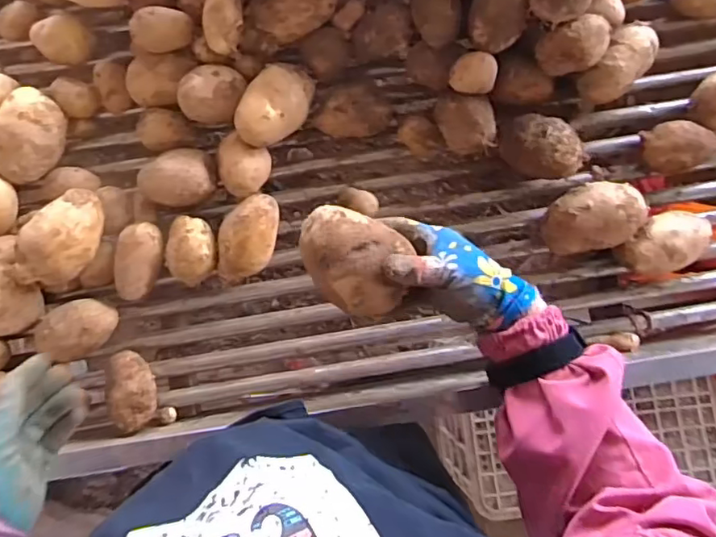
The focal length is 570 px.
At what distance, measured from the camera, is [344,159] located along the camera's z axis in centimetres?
64.3

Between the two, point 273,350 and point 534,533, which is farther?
point 273,350

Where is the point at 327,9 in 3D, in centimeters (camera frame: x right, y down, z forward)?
(-3.2, -27.6, 58.7)

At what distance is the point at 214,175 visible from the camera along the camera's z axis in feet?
2.00

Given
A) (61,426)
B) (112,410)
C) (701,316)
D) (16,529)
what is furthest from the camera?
(701,316)

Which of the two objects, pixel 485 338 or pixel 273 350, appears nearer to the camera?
pixel 485 338

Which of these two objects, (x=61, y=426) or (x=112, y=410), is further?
(x=112, y=410)

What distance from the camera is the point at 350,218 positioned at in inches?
18.63

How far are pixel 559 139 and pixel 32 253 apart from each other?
1.771 feet

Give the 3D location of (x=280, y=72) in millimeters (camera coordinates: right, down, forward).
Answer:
(-82, -207, 583)

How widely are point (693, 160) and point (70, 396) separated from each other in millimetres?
673

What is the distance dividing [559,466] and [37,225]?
0.50 meters

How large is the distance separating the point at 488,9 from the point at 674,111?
266 mm

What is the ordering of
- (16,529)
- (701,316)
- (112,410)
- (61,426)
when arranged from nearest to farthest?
(16,529), (61,426), (112,410), (701,316)

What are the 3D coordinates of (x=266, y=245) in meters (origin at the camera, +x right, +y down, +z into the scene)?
(-0.097, -0.025, 0.594)

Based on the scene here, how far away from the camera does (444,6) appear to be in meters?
0.58

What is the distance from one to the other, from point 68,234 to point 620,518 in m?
0.52

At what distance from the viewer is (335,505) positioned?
340 mm

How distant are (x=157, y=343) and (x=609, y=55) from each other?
23.12 inches

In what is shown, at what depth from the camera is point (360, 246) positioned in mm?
465

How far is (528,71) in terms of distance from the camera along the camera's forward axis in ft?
2.02

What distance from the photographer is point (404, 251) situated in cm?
48.9

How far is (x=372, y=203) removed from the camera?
0.62 meters
